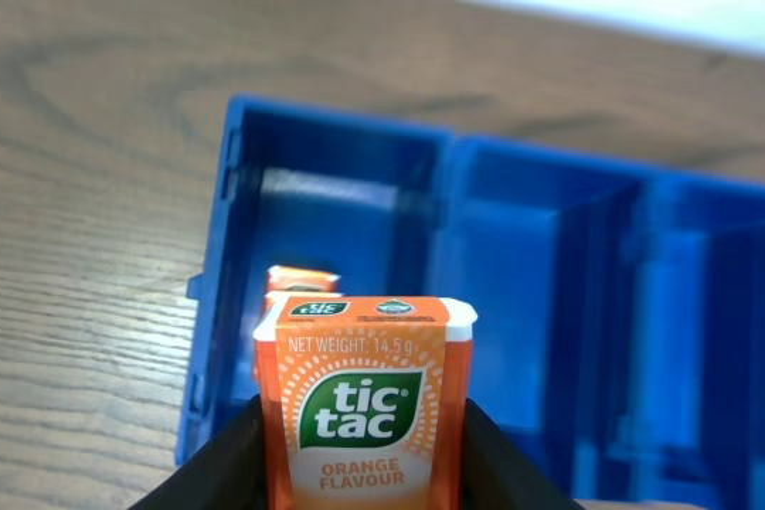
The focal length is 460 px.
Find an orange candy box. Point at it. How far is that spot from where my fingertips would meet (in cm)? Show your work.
Where the fingertips would meet: at (356, 425), depth: about 9.7 cm
Orange candy box: at (367, 370), depth: about 7.7 cm
Forward = object depth - fingertip depth = 7.7 - 9.7 = -2.0 cm
Right of the fingertips: about 0.2 cm
Down from the fingertips: about -1.7 cm
Straight-line distance = sqrt(forward^2 + right^2 + down^2) = sqrt((-2.0)^2 + 0.2^2 + (-1.7)^2) = 2.6 cm
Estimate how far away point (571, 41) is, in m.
0.32
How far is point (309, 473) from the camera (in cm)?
8.0
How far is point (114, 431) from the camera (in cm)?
25.2
